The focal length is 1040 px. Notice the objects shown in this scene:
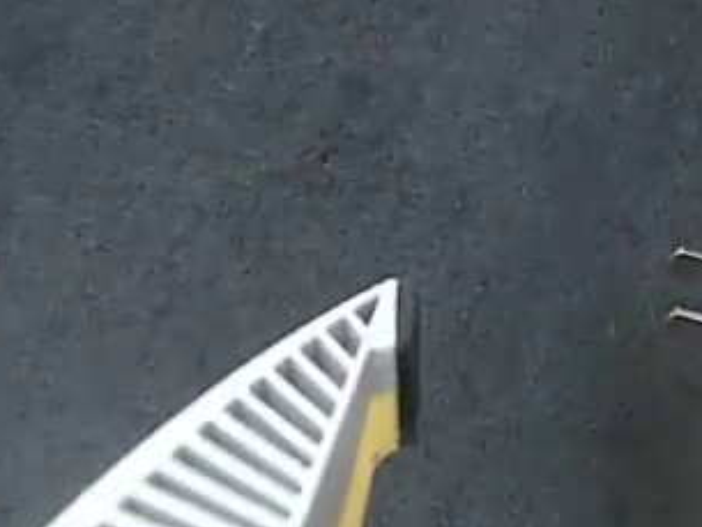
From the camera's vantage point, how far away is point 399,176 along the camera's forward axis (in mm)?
188

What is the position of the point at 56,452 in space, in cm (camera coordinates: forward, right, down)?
(19.1, -5.0, 3.2)

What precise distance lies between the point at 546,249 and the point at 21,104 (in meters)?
0.102

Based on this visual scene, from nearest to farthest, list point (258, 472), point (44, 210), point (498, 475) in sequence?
point (258, 472) < point (498, 475) < point (44, 210)

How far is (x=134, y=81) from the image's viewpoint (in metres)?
0.200

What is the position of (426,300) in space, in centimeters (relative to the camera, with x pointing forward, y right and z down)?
(18.4, 1.3, 0.6)

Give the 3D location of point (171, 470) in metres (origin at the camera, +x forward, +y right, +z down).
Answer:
(0.100, -0.016, 0.018)

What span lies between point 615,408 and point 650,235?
0.098 feet

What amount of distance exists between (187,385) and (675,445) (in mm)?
84

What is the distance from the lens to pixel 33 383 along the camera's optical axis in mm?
194

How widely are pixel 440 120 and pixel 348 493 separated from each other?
0.096 meters

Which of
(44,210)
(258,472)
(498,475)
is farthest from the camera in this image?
(44,210)

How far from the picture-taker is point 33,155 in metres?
0.201

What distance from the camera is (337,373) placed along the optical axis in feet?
0.379

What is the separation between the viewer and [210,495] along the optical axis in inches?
3.81

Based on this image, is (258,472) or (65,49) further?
(65,49)

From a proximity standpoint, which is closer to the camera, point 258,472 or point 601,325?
point 258,472

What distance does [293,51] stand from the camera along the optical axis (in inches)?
7.69

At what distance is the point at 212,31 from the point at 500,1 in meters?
0.055

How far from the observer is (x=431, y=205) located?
0.610ft

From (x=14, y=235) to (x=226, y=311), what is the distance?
0.042 metres

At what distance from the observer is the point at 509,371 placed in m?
0.179
